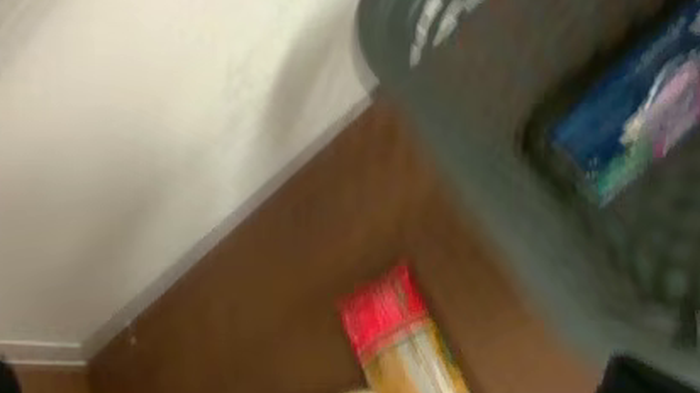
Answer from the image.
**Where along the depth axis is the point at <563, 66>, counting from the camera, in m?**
0.494 meters

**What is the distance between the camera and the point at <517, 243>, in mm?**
266 millimeters

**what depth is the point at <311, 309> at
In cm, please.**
64.6 centimeters

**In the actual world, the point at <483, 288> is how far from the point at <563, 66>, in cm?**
22.1 centimeters

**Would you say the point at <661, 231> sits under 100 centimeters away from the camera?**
Yes

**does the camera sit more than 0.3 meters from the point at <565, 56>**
Yes

